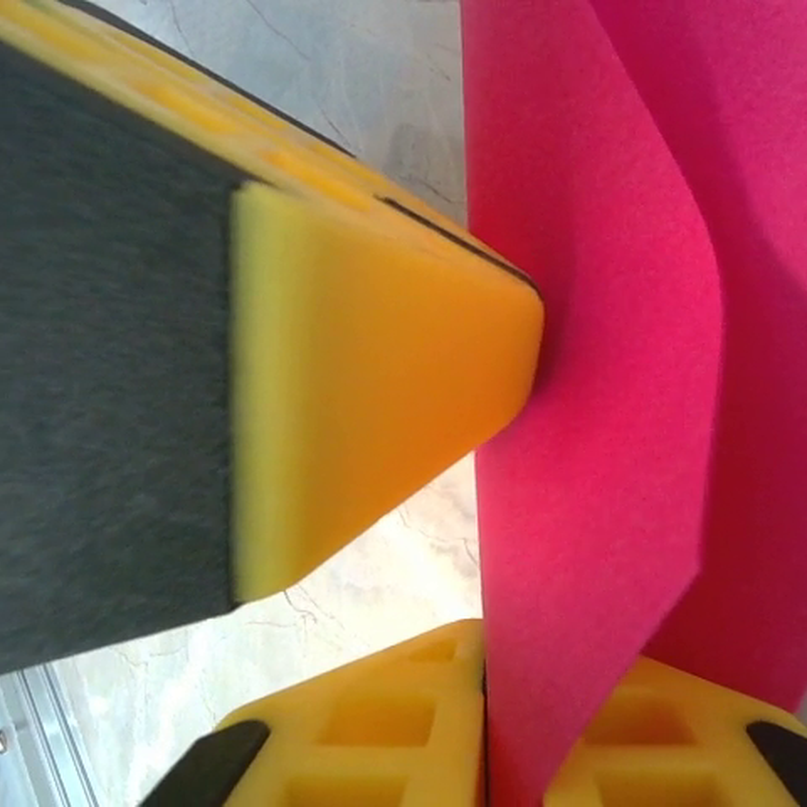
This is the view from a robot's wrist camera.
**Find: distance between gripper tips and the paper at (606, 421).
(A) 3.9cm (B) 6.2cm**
A

